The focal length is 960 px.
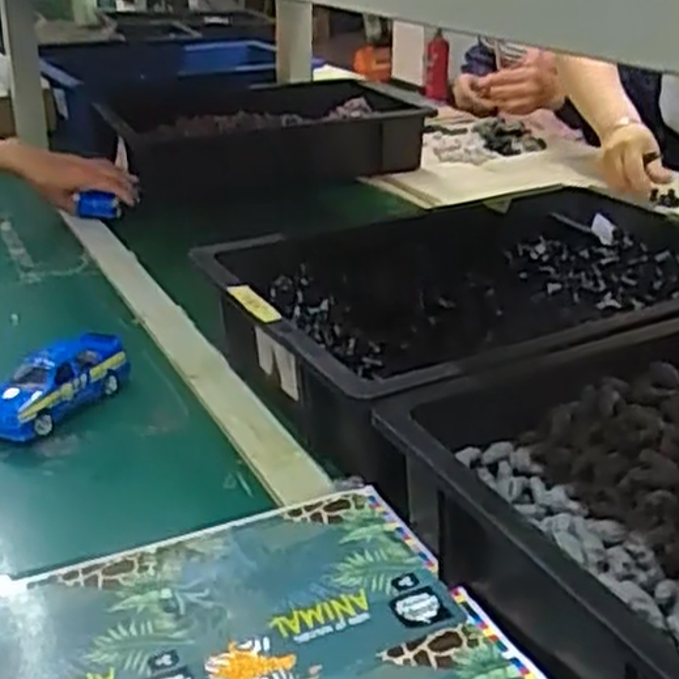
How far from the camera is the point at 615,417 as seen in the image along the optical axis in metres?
0.613

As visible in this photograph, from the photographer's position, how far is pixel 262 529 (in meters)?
0.618

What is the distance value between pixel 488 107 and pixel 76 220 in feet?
2.769

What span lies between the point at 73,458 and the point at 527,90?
1.174 m

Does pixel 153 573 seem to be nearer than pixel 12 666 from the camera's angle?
No

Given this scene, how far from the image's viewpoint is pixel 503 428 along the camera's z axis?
0.613m

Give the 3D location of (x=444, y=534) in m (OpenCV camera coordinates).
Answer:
(0.061, 0.114, 0.553)

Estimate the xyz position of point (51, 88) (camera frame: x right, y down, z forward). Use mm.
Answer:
(-543, -474, 1819)

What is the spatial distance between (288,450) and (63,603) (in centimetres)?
20.9

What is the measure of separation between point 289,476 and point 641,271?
1.398 feet

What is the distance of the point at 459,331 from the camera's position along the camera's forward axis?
31.55 inches

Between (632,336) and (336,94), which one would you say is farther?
(336,94)

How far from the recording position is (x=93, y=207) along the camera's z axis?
128.6 centimetres

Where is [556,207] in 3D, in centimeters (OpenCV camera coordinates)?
(22.9, -13.9, 101.0)

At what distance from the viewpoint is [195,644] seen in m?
0.521

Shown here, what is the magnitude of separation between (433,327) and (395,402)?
21.2 cm

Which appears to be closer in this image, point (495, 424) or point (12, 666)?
point (12, 666)

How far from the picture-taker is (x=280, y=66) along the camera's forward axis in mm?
1885

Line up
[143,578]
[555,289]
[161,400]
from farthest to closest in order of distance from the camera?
[555,289] → [161,400] → [143,578]

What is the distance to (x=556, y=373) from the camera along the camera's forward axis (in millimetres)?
626

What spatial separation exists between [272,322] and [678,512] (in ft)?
1.060

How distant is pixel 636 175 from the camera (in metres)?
1.270

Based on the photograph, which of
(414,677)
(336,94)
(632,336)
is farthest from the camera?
(336,94)
